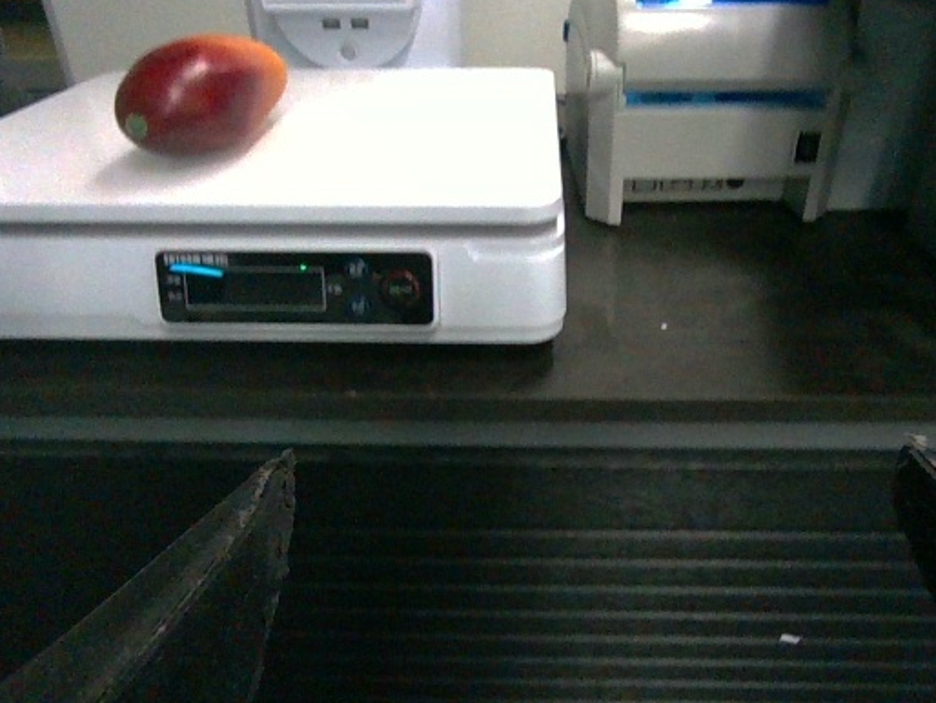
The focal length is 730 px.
the mango grasp width: 0.09 m
